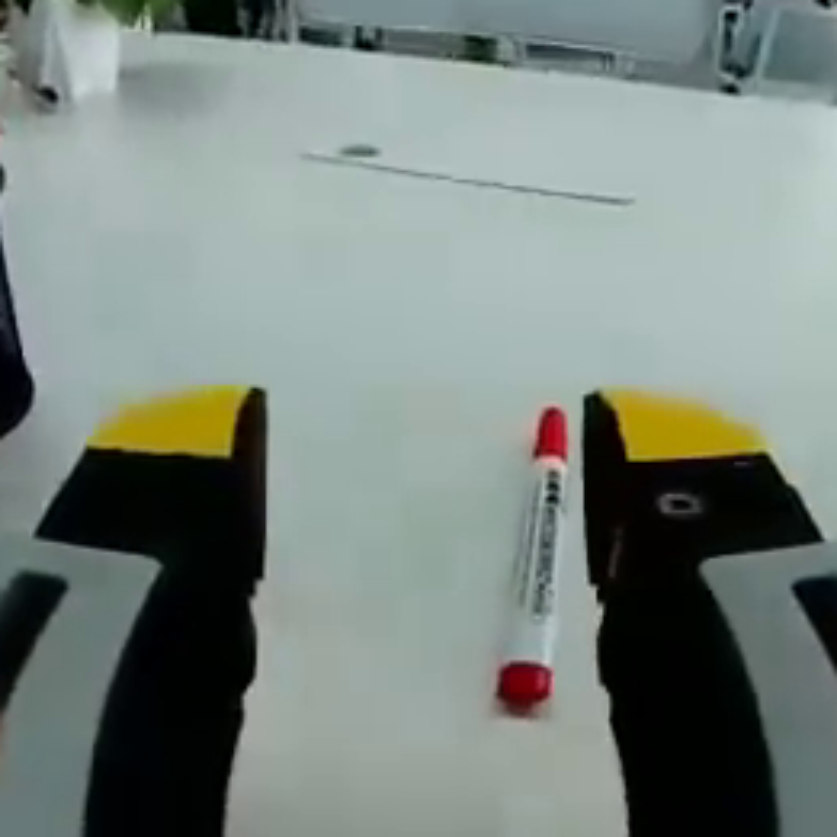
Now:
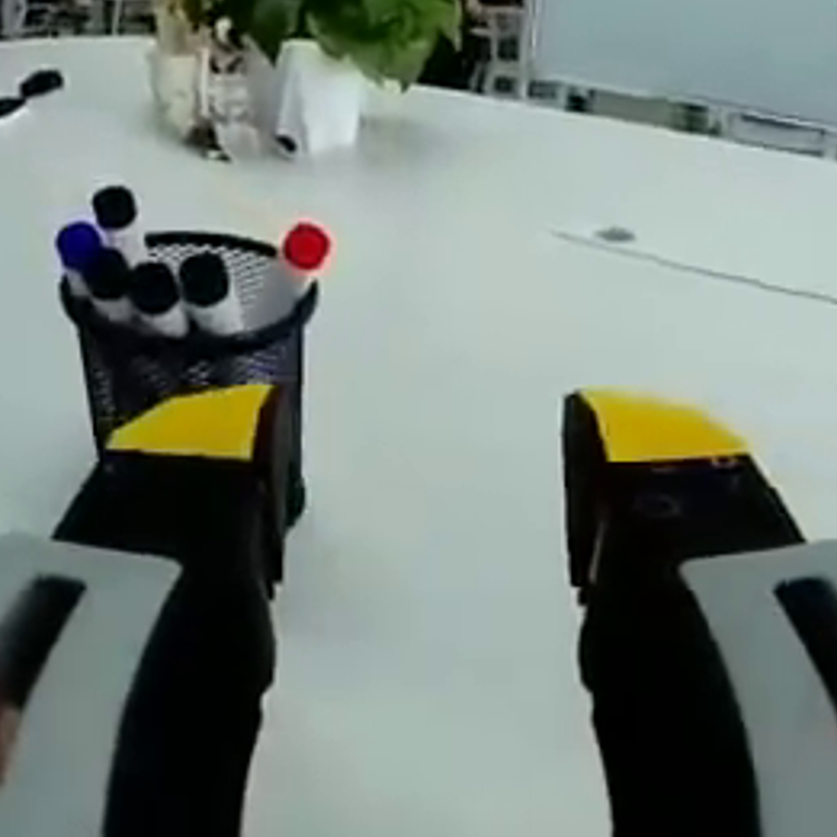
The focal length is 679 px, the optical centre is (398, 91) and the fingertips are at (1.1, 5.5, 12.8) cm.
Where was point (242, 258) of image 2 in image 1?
out of view
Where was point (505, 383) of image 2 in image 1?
[275, 300]
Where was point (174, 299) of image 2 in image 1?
out of view
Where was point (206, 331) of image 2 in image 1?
out of view
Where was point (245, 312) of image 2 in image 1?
out of view
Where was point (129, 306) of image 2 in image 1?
out of view
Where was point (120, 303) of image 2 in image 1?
out of view
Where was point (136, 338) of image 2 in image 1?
out of view
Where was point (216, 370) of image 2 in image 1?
out of view
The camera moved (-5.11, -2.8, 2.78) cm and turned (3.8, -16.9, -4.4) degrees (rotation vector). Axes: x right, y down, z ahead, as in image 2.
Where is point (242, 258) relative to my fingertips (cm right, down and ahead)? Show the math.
Same point in image 1: out of view, so can't triangulate
Estimated depth ≈ 24.9 cm
Right of the camera ≈ -6.0 cm
Down from the camera ≈ 6.4 cm
From the fingertips = (right, down, depth) - fingertips = (-6.0, 6.4, 24.9) - (1.1, 5.5, 12.8) = (-7.1, 0.9, 12.1) cm
Between the fingers? no
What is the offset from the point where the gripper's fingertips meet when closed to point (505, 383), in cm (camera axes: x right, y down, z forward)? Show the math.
Same point in image 1: (275, 300)
Lens distortion: too large to triangulate
Estimated depth ≈ 33.4 cm
Right of the camera ≈ 5.7 cm
Down from the camera ≈ 15.5 cm
From the fingertips = (right, down, depth) - fingertips = (5.7, 15.5, 33.4) - (1.1, 5.5, 12.8) = (4.6, 10.0, 20.6) cm
Between the fingers? no
